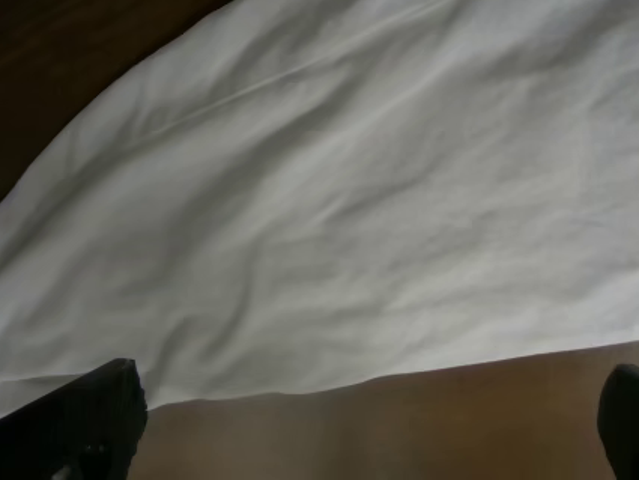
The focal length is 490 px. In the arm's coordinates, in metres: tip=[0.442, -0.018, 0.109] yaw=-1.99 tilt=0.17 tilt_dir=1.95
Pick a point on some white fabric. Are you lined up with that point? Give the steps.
White fabric: pixel (447, 164)
Where the gripper would land: (407, 145)
Gap right in the picture ~ 0.015 m
Gap up in the picture ~ -0.007 m
Picture right, in the arm's axes = (cos(yaw), sin(yaw)) = (cos(-1.99), sin(-1.99)) = (-0.407, -0.913)
Picture up, in the arm's axes = (-sin(yaw), cos(yaw)) = (0.913, -0.407)
Move = gap right * picture right + gap up * picture up = 0.015 * (-0.407, -0.913) + (-0.007) * (0.913, -0.407) = (-0.012, -0.011) m
Goal = tip + move = (0.442, -0.018) + (-0.012, -0.011) = (0.430, -0.029) m
Length of the move = sqrt((-0.012)**2 + (-0.011)**2) = 0.016 m
Lined up (within 0.02 m)? 0.016 < 0.02, so yes
